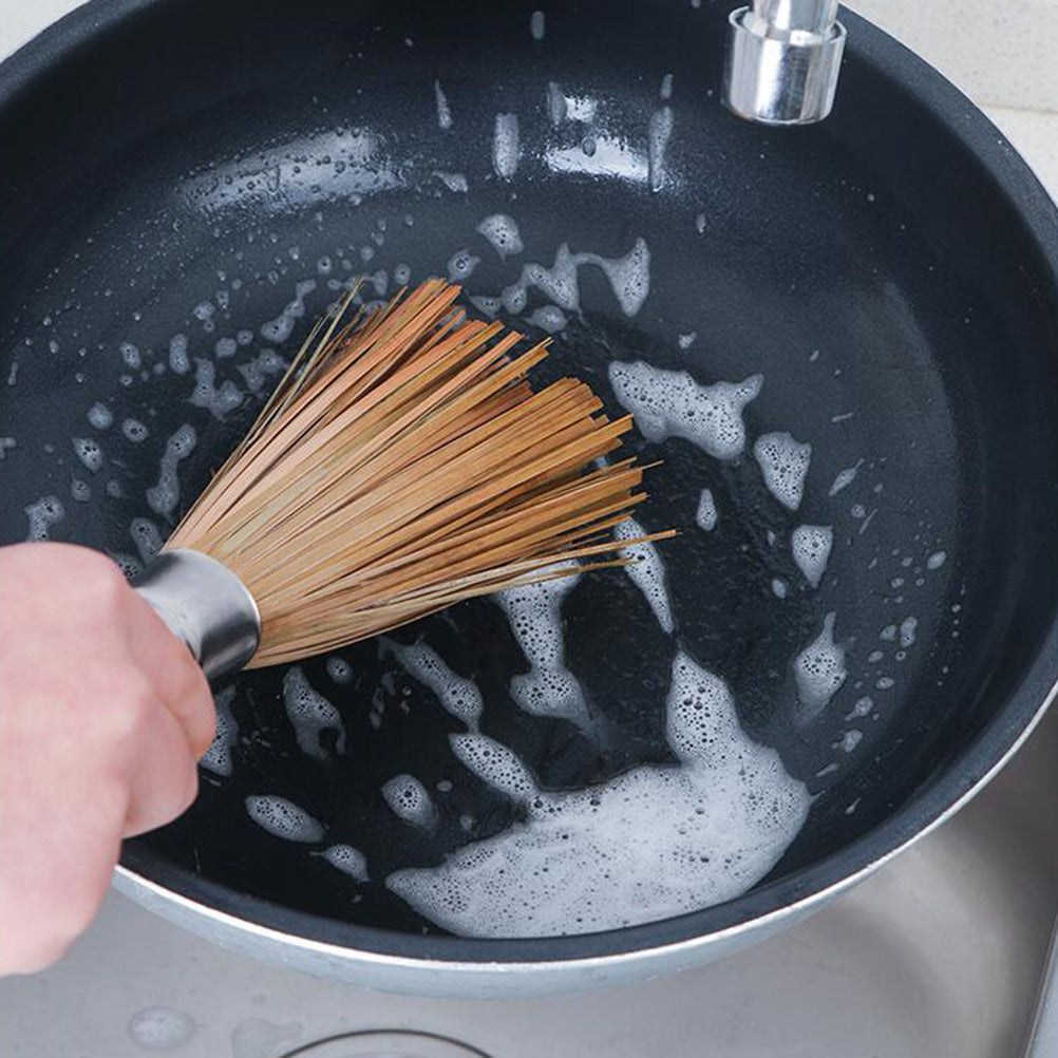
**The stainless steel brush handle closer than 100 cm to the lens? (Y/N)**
Y

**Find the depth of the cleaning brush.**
Approximately 63.4 cm

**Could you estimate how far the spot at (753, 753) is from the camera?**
Approximately 64.9 cm

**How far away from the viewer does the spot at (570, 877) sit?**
Approximately 63.1 cm

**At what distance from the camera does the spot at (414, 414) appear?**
Approximately 64.8 cm

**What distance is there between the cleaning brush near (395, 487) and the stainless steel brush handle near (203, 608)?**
Approximately 6.9 cm

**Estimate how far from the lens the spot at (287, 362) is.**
Approximately 70.8 cm

